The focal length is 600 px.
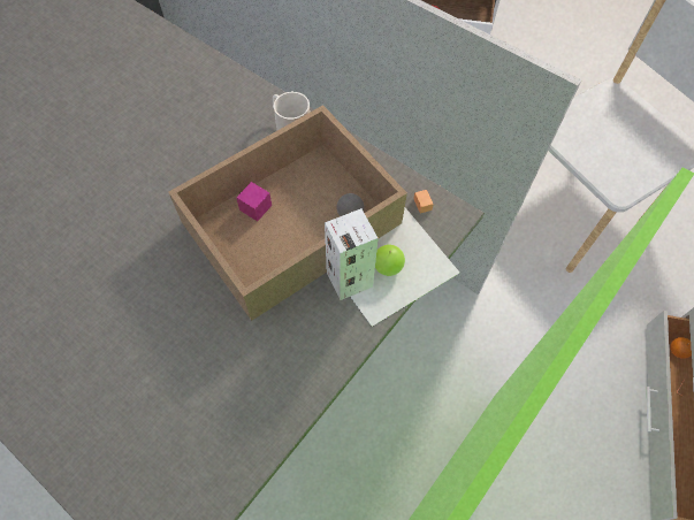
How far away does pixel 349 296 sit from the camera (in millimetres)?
1267

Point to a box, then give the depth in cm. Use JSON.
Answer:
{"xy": [350, 253], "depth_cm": 110.3}

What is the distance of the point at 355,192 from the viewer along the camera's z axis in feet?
4.567

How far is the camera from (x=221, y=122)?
149.7 centimetres

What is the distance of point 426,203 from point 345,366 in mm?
414

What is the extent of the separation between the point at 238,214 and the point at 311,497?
107.0 cm

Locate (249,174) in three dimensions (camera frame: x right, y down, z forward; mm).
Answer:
(-223, -195, 1359)

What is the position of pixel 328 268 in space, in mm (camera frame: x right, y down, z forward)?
(-39, 18, 1255)

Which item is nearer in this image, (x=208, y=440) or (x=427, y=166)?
(x=208, y=440)

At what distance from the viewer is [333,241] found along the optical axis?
1.102 meters

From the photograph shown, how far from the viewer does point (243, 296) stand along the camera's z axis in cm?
113.6

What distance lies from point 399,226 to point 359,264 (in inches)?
9.20

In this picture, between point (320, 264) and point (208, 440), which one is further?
point (320, 264)

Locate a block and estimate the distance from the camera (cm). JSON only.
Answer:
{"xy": [422, 201], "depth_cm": 135.7}

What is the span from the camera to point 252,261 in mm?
1304

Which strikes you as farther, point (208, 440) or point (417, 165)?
point (417, 165)

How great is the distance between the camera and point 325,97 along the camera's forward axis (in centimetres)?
200.7

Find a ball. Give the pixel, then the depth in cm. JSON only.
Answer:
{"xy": [349, 204], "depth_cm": 130.7}

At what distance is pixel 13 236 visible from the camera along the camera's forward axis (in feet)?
4.383

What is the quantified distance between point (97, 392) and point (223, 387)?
251 millimetres
